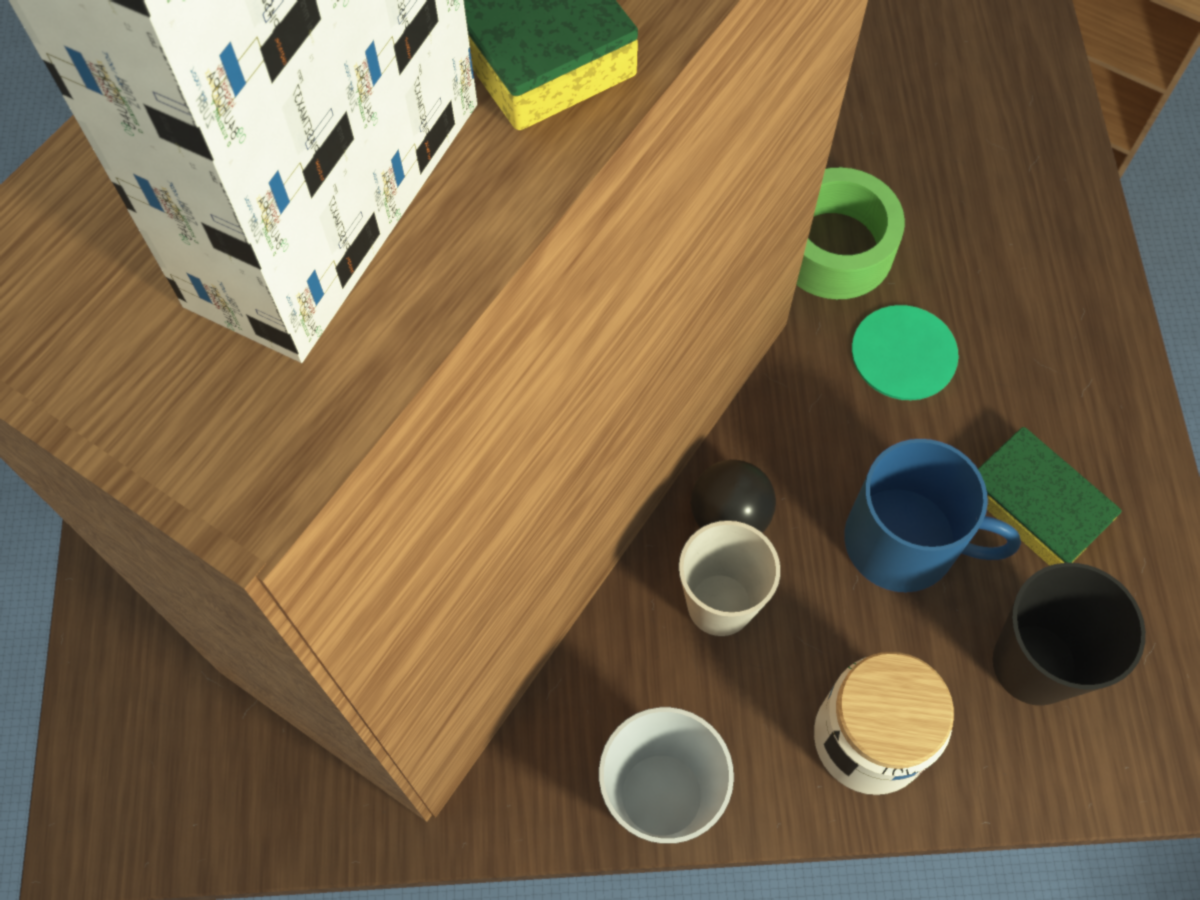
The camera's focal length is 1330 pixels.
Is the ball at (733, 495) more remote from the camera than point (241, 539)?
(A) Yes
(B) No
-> (A) Yes
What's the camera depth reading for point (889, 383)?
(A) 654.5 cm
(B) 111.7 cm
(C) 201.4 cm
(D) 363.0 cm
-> (B) 111.7 cm
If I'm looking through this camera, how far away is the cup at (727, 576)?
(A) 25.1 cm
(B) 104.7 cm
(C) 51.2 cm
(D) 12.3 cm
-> (B) 104.7 cm
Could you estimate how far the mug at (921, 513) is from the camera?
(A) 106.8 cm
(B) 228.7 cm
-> (A) 106.8 cm
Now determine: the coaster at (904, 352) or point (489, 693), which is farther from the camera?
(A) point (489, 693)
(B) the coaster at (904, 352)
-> (B) the coaster at (904, 352)
